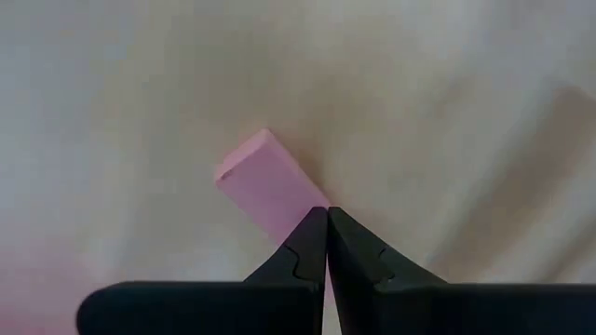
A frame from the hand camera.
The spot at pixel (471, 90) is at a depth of 0.105 m.
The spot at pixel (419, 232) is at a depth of 0.132 m.
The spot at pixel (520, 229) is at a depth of 0.139 m.
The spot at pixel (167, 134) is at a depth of 0.099 m.
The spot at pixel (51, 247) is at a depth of 0.114 m.
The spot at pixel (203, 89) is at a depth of 0.094 m.
